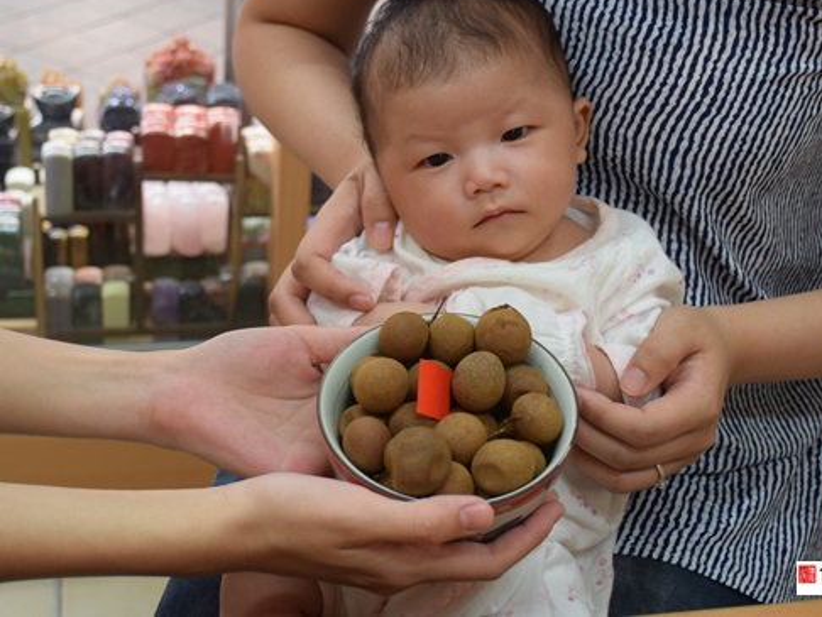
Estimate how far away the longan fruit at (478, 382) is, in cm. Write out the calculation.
Edge pixels: (478, 351), (478, 413)
Physical size ≈ 5.0 cm
Size in the image = 413 - 351 = 62 px
Focal length ≈ 1090 px
Depth = focal length × physical size / size in the image = 1090 × 5.0 / 62 = 87.9 cm
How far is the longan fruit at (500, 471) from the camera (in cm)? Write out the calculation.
Edge pixels: (470, 471), (538, 471)
Physical size ≈ 5.1 cm
Size in the image = 538 - 470 = 68 px
Depth = focal length × physical size / size in the image = 1090 × 5.1 / 68 = 81.8 cm
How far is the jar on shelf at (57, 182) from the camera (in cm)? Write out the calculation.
Edge pixels: (57, 138), (58, 216)
Physical size ≈ 16.0 cm
Size in the image = √((58 - 57)² + (216 - 138)²) = 78 px
Depth = focal length × physical size / size in the image = 1090 × 16.0 / 78 = 223.6 cm
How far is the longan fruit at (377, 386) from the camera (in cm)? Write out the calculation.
Edge pixels: (380, 356), (380, 416)
Physical size ≈ 4.8 cm
Size in the image = 416 - 356 = 60 px
Depth = focal length × physical size / size in the image = 1090 × 4.8 / 60 = 87.2 cm
